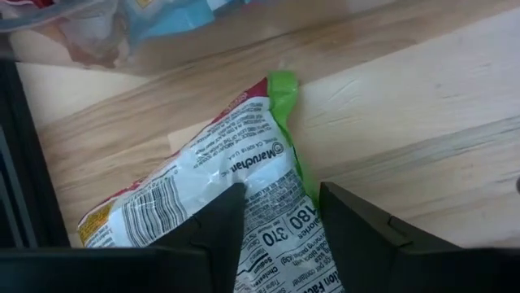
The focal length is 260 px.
I need to line up with the white ramen packet at (219,163). How far sideways? 1.0in to the left.
How much do I need to move up or down, in my own frame, to center the gripper on the white ramen packet at (219,163)? 0.6in up.
Let me know the depth of the white ramen packet at (219,163). 4.1in.
